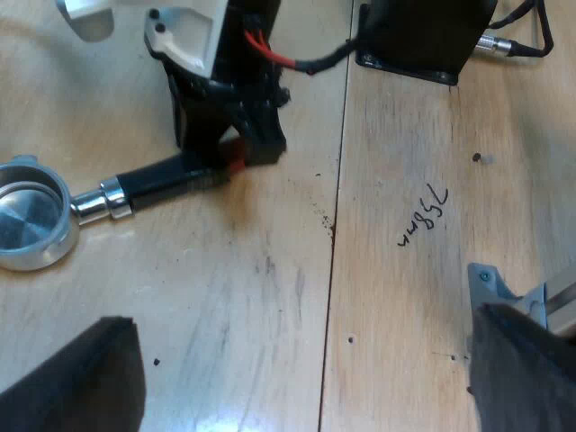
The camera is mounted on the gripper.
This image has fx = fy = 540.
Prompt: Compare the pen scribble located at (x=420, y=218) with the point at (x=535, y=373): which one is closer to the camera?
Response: The point at (x=535, y=373).

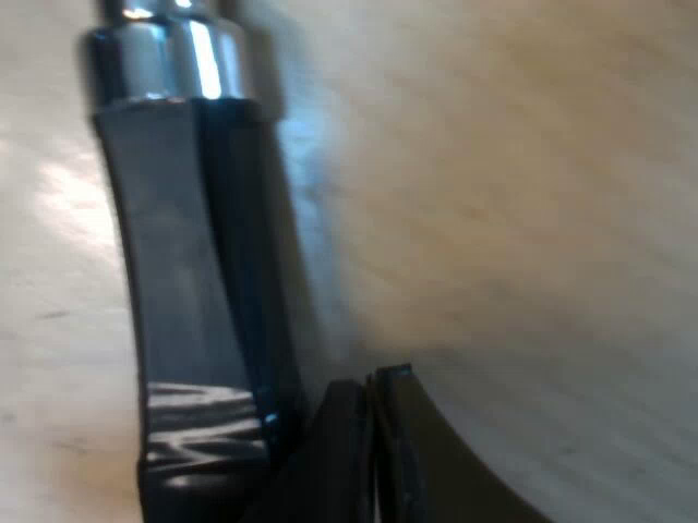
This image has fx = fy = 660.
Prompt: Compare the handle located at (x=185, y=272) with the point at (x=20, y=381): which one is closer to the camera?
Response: The handle located at (x=185, y=272).

